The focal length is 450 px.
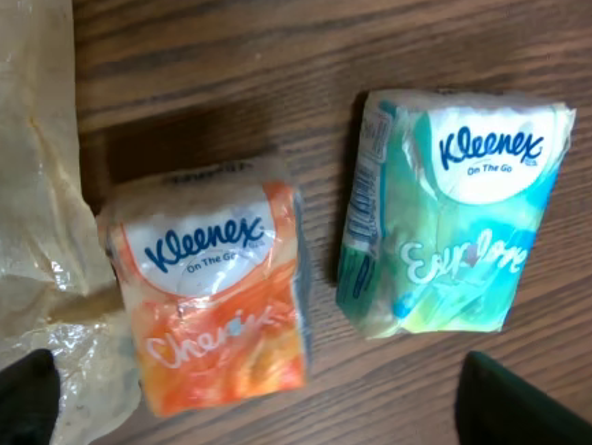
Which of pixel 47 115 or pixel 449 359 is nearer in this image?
pixel 47 115

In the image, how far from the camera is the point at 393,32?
12.9cm

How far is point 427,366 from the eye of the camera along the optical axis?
0.650ft

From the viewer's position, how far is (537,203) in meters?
0.131

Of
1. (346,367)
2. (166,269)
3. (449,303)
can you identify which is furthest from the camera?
(346,367)

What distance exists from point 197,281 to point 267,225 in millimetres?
23

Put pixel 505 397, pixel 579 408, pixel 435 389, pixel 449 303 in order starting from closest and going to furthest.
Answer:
pixel 505 397, pixel 449 303, pixel 435 389, pixel 579 408

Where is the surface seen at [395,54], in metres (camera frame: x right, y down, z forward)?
(0.028, -0.049, 0.132)

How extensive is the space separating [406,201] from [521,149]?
3.2cm

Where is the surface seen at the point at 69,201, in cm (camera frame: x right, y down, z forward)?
(-5.8, -0.5, 10.6)

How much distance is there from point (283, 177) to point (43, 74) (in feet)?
0.209

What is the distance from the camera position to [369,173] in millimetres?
129

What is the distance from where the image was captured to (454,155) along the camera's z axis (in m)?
0.119

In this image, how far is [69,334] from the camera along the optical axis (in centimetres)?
11.7

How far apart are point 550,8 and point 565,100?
0.031m

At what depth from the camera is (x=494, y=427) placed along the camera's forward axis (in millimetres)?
86

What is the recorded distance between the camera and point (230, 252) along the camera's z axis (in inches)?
4.37

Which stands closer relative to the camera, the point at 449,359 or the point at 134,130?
the point at 134,130

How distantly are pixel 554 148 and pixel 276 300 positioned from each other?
84 millimetres

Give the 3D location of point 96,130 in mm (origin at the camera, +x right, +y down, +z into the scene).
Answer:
(-56, -26, 118)

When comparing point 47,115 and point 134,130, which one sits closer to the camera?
point 47,115

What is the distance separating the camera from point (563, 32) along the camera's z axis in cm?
14.3

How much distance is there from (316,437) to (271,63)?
16.2cm
